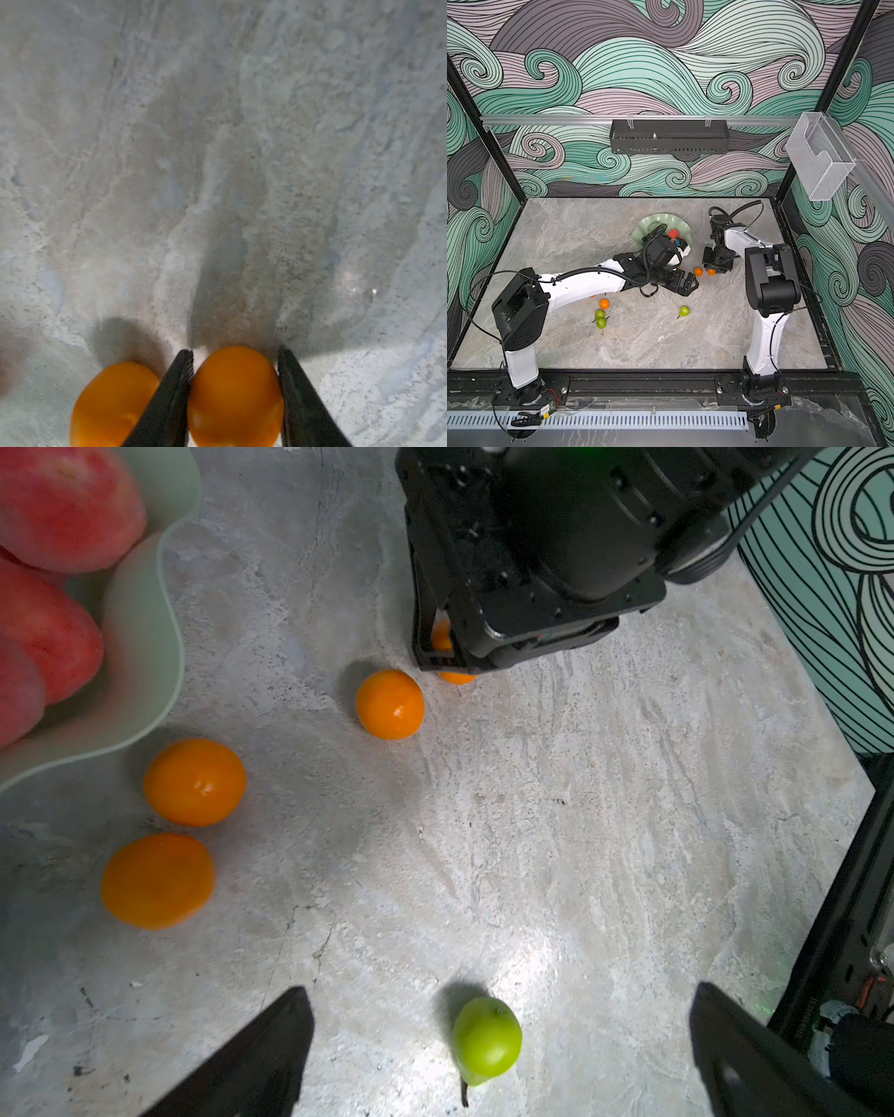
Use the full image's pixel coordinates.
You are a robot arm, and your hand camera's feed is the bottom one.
Is the fruit bowl near (146, 656) found on the right side of the jaws from the camera's view?
A: No
B: Yes
Answer: A: No
The distance from the gripper fingertips to the green pear near (488, 1038) is what?
A: 10.3 cm
B: 30.4 cm
C: 17.7 cm
Answer: A: 10.3 cm
From the fingertips, how far forward (along the gripper axis) is the fruit bowl near (146, 656)?
A: 4.1 cm
B: 7.0 cm
C: 2.4 cm
Answer: B: 7.0 cm
